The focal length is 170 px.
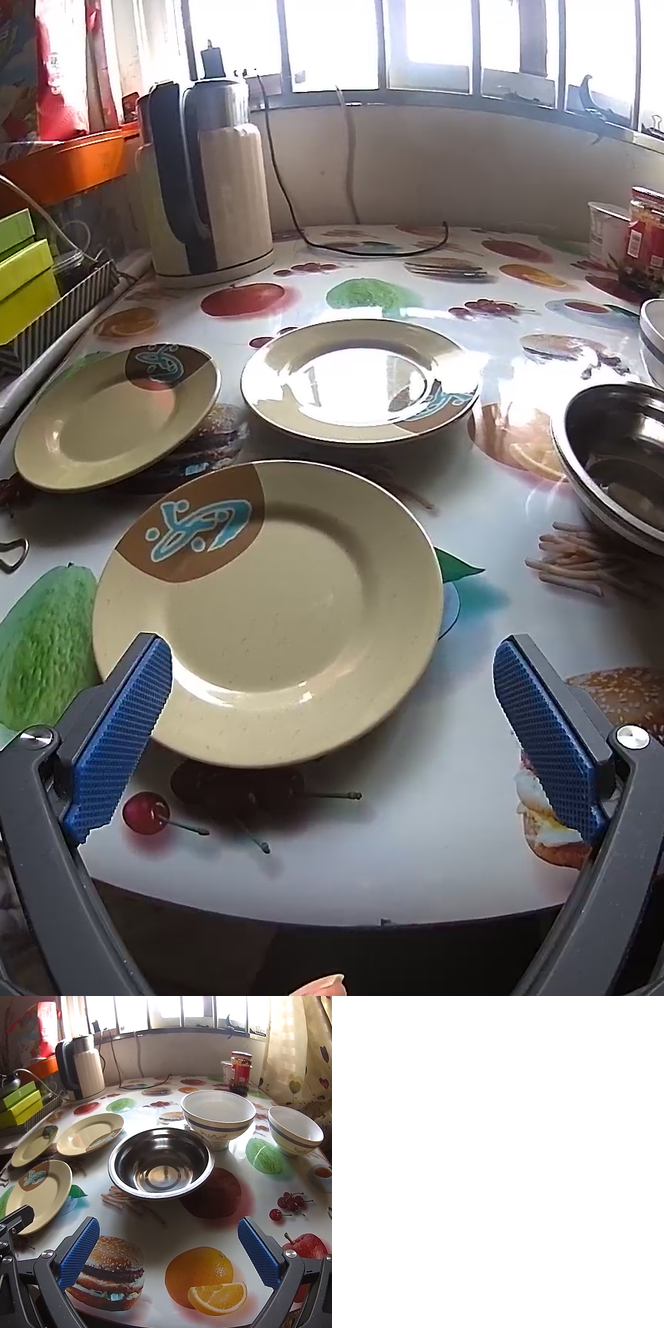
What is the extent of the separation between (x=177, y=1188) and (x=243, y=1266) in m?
0.122

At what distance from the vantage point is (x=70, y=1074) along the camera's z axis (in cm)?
41.5

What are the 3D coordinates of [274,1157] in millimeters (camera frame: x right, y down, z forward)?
(181, -10, 238)

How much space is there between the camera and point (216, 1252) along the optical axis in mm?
142

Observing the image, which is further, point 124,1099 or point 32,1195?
point 124,1099

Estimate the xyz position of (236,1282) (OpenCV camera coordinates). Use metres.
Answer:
(0.066, 0.111, 0.115)

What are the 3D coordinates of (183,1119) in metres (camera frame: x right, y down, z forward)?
(0.036, -0.089, 0.340)

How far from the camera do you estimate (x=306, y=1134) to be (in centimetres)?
22.0

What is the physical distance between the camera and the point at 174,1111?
1.219ft

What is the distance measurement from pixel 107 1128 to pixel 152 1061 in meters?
0.486

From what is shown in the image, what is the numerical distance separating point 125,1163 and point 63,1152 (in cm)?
14.1

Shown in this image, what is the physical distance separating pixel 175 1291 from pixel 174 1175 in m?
0.143

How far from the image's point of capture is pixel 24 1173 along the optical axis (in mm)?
256

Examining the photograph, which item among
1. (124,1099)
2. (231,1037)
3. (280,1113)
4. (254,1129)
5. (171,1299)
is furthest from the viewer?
(231,1037)

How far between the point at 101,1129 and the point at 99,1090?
28.7cm

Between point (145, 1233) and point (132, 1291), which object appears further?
point (145, 1233)

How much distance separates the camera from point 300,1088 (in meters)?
0.402

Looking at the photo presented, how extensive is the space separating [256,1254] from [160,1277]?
0.318ft

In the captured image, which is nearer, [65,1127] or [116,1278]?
[116,1278]

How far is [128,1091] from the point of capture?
20.88 inches

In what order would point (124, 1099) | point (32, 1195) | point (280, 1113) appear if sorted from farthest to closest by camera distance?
point (124, 1099), point (280, 1113), point (32, 1195)

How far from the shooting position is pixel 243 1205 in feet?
0.588

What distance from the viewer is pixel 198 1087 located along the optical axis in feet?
1.677
